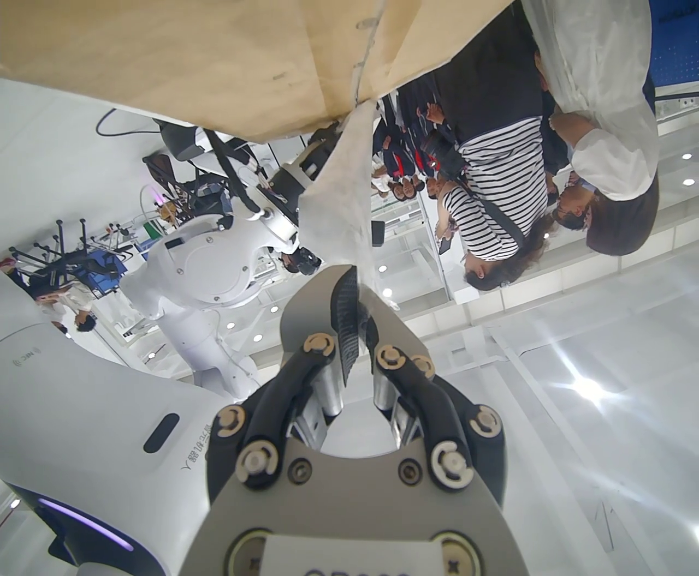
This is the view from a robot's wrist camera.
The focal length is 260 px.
Need to know the nearer one: the surface at column 202, row 395 or the surface at column 385, row 352. Answer: Should be the surface at column 385, row 352.
The surface at column 540, row 34 and the surface at column 502, row 471: which is further from the camera? Answer: the surface at column 540, row 34
What's the depth of the surface at column 335, row 353 in this frame, in centimeters? A rough figure will do. Answer: Depth: 10cm.
Let me know whether the surface at column 312, row 475 is farther from the camera than 3cm. Yes or no? Answer: Yes.
How far from the camera would you say the surface at column 552, row 69 is, in centimeters? A rough figure will do. Answer: That's 75cm.
